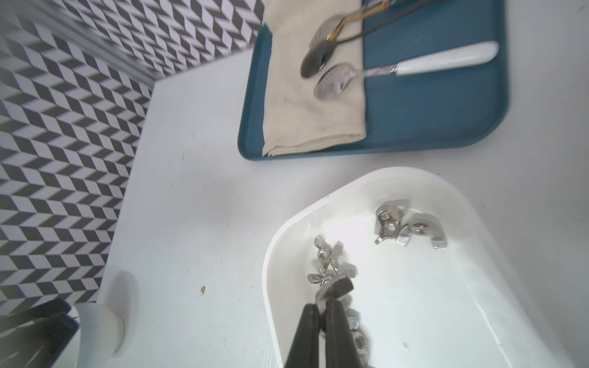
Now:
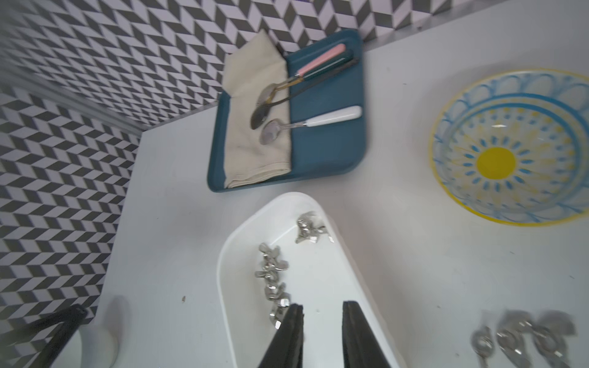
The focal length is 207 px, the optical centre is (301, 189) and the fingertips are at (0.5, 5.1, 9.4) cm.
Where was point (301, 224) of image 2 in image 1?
[382, 217]
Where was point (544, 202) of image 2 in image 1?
out of view
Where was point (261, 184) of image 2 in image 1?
[317, 153]
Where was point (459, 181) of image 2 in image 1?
out of view
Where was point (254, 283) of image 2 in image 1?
[306, 290]
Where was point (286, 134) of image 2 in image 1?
[359, 85]
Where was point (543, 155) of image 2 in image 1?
out of view
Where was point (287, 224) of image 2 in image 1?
[359, 214]
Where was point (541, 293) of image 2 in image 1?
out of view
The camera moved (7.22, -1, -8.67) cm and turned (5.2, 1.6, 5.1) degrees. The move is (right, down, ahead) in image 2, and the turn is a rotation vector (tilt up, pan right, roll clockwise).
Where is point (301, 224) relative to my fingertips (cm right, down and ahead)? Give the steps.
In image 1: (382, 217)
Lens distortion: small
Corrected for the turn = (382, 217) rotated by (-5.2, -1.6, -5.1) degrees = (380, 229)
Disparity in x = 380 - 301 = 79 px
Pixels from centre = 380 - 301 = 79 px
Depth = (focal length * move right - pixels from centre * move ahead) / disparity = (207 * 7.22 - 79 * (-8.67)) / 79 = (1494.54 - (-684.93)) / 79 = 2179.47 / 79 = 27.6 cm
Right of the camera: about -0.1 cm
Down from the camera: about 4.4 cm
From the fingertips = (right, down, depth) - fingertips = (-0.1, 4.4, 27.6) - (0.5, 5.1, 9.4) = (-0.6, -0.7, 18.2) cm
Would closing now pinch that exact spot? no
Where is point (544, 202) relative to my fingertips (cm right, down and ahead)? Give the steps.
In image 1: out of view, so can't triangulate
Depth by eye: about 16.5 cm
Right of the camera = (x - centre x) * depth / focal length = (544 - 301) * 16.5 / 207 = 19.4 cm
Down from the camera = (y - centre y) * depth / focal length = (202 - 189) * 16.5 / 207 = 1.0 cm
From the fingertips = (right, down, depth) - fingertips = (19.4, 1.0, 16.5) - (0.5, 5.1, 9.4) = (18.9, -4.1, 7.1) cm
Would closing now pinch that exact spot? no
